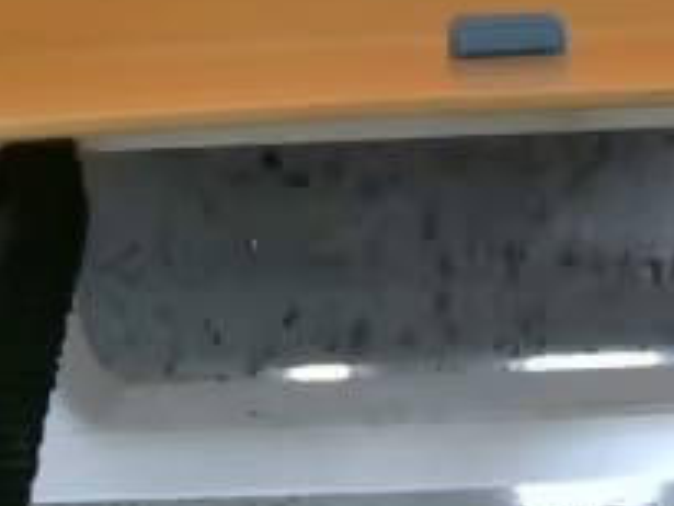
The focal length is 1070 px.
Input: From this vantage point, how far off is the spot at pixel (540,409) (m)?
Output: 0.163 meters
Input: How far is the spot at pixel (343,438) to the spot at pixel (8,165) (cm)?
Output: 7.5 centimeters
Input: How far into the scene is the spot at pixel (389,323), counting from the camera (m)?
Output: 0.177 meters
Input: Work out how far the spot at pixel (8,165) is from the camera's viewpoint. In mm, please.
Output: 108 millimeters
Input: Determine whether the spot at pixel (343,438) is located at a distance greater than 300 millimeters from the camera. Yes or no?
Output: No
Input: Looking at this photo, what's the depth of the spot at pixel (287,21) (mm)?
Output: 163 millimeters
